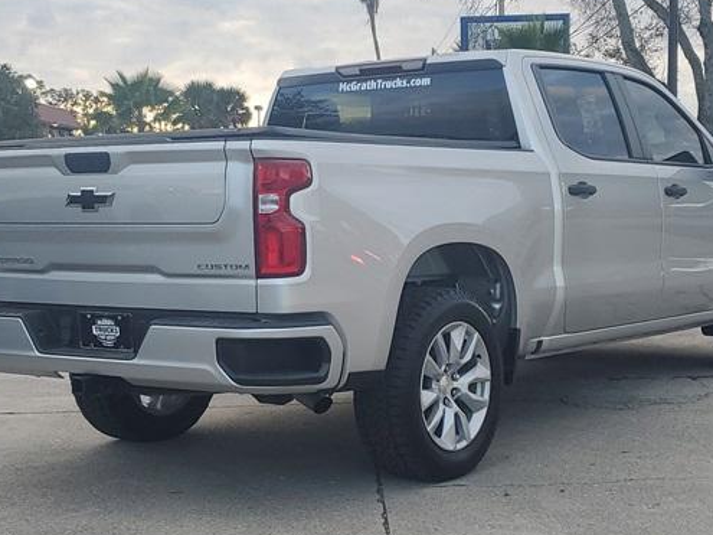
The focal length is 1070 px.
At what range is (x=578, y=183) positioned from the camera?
5563 millimetres

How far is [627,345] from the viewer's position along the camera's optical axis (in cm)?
879

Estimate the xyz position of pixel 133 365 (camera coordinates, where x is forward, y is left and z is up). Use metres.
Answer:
(4.37, 0.91, -0.40)

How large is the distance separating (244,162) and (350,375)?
967mm

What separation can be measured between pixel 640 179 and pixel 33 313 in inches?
133

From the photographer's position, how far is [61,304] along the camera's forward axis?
466 cm

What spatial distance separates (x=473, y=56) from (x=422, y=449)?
2248 mm

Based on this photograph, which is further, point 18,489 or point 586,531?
point 18,489

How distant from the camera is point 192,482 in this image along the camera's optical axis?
501cm

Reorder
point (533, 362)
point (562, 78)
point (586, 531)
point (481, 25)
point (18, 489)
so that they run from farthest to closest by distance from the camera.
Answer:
point (481, 25)
point (533, 362)
point (562, 78)
point (18, 489)
point (586, 531)

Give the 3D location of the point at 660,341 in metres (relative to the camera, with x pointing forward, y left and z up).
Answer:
(8.90, -2.54, -0.61)

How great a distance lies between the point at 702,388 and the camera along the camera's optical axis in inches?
267

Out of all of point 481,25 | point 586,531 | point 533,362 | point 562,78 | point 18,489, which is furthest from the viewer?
point 481,25

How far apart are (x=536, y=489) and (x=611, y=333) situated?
1.48 m

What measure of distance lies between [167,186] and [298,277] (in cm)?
66

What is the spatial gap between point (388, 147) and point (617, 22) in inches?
791

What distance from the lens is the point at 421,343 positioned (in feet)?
15.0

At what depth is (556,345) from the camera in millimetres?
5590

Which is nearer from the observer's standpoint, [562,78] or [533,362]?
[562,78]

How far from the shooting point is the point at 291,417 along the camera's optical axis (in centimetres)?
640

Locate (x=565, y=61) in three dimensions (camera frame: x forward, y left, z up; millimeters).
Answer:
(5918, -1161, 1145)

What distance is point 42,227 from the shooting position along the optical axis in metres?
4.69
